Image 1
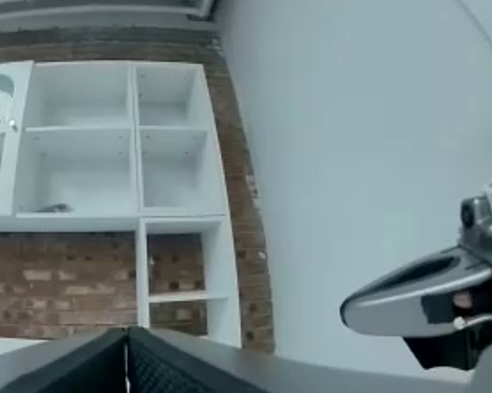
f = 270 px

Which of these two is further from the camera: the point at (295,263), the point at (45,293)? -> For the point at (295,263) versus the point at (45,293), the deeper object is the point at (295,263).
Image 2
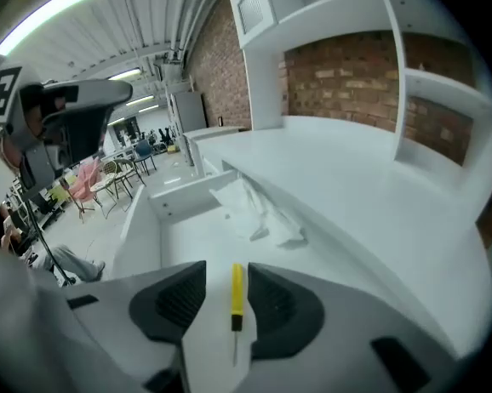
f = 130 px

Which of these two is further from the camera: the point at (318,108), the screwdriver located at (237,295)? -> Of the point at (318,108) and the screwdriver located at (237,295), the more remote from the camera is the point at (318,108).
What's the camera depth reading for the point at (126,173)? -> Relative to the camera, the point at (126,173) sits at a depth of 1549 mm.
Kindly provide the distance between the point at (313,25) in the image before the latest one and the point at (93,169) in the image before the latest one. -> A straight line from the point at (313,25) in the image before the latest one to the point at (93,169) in the image before the latest one would be 1050 mm long.
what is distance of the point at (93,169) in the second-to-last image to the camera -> The estimated depth of the point at (93,169) in the second-to-last image from the camera is 980 mm.
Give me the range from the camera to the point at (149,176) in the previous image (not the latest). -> The point at (149,176) in the previous image (not the latest) lies at roughly 1087 mm from the camera.
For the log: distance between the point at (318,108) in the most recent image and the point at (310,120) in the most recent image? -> Measured point to point, the point at (318,108) in the most recent image and the point at (310,120) in the most recent image are 105 mm apart.
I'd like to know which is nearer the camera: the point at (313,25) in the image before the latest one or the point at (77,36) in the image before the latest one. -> Of the point at (313,25) in the image before the latest one and the point at (77,36) in the image before the latest one, nearest the camera position is the point at (313,25) in the image before the latest one.
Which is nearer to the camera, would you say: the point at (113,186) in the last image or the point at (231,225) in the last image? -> Of the point at (113,186) in the last image and the point at (231,225) in the last image, the shallower in depth is the point at (231,225) in the last image.
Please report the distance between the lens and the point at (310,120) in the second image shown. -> The camera is separated from the point at (310,120) in the second image shown by 641 mm.
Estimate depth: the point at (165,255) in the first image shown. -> From the lens, the point at (165,255) in the first image shown is about 1083 mm away.
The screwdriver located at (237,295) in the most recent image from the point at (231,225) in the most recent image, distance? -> The distance separating the screwdriver located at (237,295) in the most recent image and the point at (231,225) in the most recent image is roughly 151 mm.
